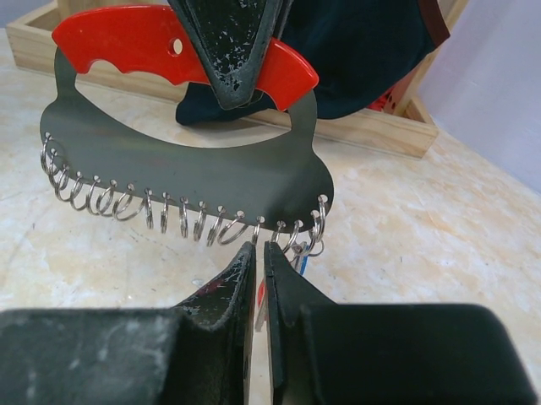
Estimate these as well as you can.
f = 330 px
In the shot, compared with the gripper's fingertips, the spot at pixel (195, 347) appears lower.
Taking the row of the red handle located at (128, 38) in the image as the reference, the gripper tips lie below it.
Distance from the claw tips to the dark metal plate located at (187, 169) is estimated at 2.0 inches.
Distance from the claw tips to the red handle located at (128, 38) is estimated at 4.2 inches.
